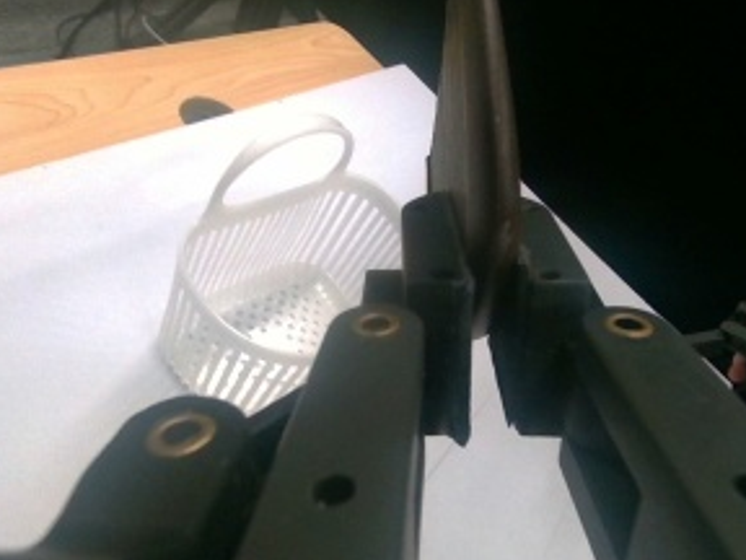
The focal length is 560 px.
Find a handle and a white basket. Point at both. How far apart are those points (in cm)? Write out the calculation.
Handle: at (301, 125), depth ≈ 25.4 cm
White basket: at (278, 257), depth ≈ 35.7 cm
Difference in the image plane ≈ 6.5 cm
Depth difference = 35.7 - 25.4 = 10.3 cm
Straight-line distance = √(difference in the image plane² + depth difference²) = √(6.5² + 10.3²) = 12.2 cm
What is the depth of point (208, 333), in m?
0.253
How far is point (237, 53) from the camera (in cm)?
51.3
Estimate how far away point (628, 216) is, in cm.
100.1
